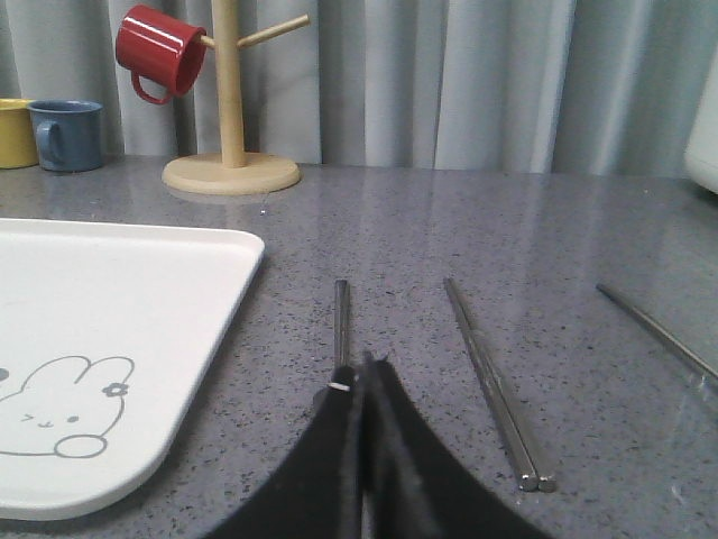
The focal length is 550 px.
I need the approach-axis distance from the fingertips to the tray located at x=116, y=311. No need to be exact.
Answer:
The tray located at x=116, y=311: 20 cm.
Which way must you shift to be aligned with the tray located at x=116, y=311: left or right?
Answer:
Confirmed: left.
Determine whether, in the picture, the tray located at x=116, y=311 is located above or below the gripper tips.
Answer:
In the picture, the tray located at x=116, y=311 is above the gripper tips.
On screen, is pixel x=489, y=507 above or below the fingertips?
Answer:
In the image, pixel x=489, y=507 is below the fingertips.
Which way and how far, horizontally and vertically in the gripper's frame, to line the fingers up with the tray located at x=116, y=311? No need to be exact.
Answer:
Shift 15 cm to the left and 8 cm down.
